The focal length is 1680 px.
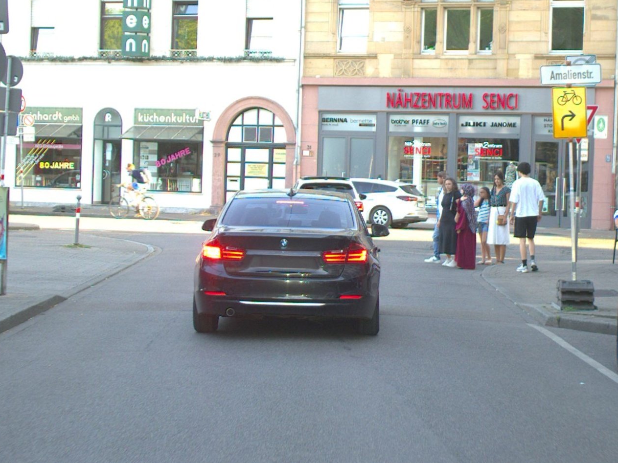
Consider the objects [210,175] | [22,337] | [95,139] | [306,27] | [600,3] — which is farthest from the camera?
[95,139]

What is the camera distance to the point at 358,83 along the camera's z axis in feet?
179

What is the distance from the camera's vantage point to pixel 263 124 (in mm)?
56484

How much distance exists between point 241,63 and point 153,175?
8219mm

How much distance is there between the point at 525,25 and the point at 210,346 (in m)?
38.9

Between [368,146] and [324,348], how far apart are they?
1577 inches

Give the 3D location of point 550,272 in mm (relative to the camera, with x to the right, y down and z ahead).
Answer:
(4053, 684, 28067)

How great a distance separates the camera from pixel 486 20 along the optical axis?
59.1 metres

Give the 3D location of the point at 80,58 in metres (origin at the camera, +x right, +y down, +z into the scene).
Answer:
(-8.01, -6.05, 59.02)

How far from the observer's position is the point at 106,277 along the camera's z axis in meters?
24.9

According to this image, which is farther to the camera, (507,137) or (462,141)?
(507,137)

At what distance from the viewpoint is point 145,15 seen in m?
56.8

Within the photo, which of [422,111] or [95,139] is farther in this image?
[95,139]

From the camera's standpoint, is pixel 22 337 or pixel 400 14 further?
pixel 400 14

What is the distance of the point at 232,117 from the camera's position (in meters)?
56.8

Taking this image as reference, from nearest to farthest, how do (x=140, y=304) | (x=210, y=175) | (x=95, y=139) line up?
(x=140, y=304) → (x=210, y=175) → (x=95, y=139)

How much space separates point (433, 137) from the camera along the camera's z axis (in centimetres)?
5408

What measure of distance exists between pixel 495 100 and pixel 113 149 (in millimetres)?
14247

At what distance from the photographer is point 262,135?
5656 cm

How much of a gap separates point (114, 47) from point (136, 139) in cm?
334

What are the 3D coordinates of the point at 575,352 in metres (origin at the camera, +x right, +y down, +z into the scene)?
(2.55, 1.15, 15.95)

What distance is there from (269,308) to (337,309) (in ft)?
2.03

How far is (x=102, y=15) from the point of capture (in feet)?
193
